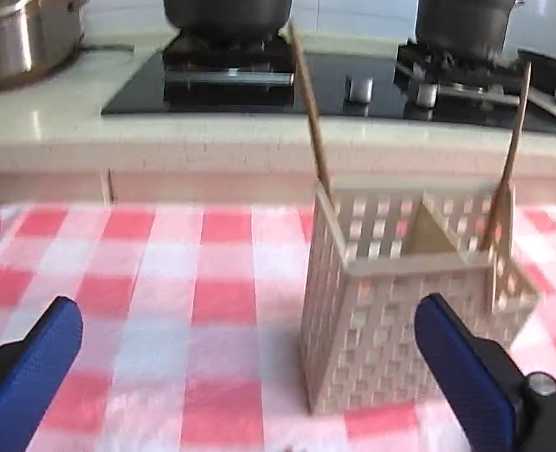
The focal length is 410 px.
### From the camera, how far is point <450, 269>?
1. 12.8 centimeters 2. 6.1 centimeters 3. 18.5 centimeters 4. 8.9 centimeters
3. 18.5 centimeters

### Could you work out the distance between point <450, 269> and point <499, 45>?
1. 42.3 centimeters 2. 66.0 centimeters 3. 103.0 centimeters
2. 66.0 centimeters

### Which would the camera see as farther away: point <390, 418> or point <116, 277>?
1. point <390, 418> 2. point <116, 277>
2. point <116, 277>

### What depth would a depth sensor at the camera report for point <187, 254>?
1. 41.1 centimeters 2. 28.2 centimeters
1. 41.1 centimeters

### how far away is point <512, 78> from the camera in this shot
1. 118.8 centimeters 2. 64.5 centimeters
2. 64.5 centimeters

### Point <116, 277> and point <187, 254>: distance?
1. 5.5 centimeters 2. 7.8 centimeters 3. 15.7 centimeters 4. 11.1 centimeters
2. 7.8 centimeters

